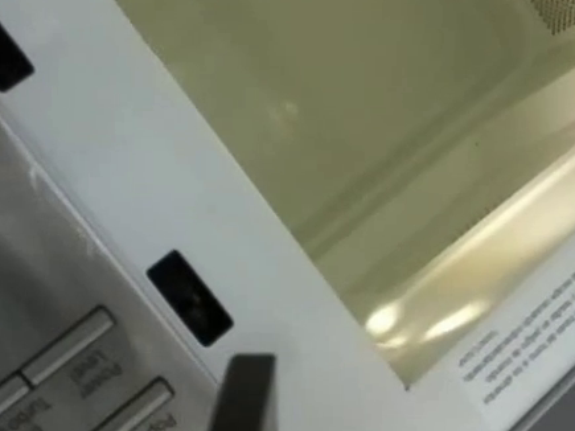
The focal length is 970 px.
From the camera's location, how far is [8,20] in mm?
242

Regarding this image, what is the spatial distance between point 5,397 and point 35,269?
0.091 ft

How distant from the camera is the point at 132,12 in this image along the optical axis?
0.558 metres

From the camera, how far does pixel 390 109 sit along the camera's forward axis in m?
0.600

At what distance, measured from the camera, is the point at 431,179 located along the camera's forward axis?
567 millimetres

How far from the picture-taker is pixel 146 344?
0.717 feet

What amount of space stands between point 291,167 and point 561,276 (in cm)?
30.3

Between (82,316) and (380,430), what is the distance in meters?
0.095

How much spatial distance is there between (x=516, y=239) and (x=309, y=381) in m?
0.102

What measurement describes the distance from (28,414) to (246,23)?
40.2 centimetres

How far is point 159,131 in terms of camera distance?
0.253 metres

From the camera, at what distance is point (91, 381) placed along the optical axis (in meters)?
0.214

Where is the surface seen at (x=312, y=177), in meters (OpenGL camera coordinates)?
(0.016, 0.022, -0.582)

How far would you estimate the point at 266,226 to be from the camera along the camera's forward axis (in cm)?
26.1

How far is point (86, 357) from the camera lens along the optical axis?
21.4cm

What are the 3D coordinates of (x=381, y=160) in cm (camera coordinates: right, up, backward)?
(5.8, 3.3, -59.6)

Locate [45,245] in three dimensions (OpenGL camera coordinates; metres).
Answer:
(-0.052, -0.007, -0.213)

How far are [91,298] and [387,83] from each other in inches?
16.25

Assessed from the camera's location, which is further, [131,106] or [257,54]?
[257,54]
